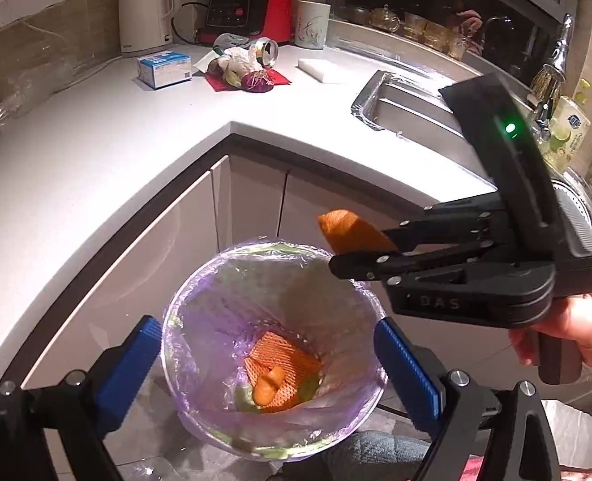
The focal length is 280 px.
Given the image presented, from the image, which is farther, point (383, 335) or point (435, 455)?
point (383, 335)

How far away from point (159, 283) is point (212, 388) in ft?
0.48

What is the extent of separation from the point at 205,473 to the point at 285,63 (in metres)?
1.16

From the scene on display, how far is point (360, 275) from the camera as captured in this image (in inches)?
6.85

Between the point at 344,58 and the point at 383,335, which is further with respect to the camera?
the point at 344,58

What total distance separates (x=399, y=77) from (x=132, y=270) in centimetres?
68.9

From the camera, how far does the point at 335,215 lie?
7.81 inches

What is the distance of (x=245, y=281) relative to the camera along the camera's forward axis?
37.2 cm

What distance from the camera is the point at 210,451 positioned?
26.94 inches

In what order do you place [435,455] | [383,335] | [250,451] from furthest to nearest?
[250,451]
[383,335]
[435,455]

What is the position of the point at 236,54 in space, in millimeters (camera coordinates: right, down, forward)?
(-80, -275, 334)

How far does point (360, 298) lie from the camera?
34.6cm

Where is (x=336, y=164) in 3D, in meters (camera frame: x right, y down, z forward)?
(0.042, -0.077, 0.270)

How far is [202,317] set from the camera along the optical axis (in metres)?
0.33

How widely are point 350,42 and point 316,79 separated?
1.244 ft

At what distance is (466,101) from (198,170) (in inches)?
10.68

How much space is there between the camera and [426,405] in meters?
0.07

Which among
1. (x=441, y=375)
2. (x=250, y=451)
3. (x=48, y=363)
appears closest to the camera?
(x=441, y=375)

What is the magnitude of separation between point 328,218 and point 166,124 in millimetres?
213

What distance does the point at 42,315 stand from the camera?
12.9cm

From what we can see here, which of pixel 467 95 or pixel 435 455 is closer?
pixel 435 455

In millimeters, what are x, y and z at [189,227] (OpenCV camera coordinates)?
(-128, -16, 314)

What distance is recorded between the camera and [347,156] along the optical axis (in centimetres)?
26.2
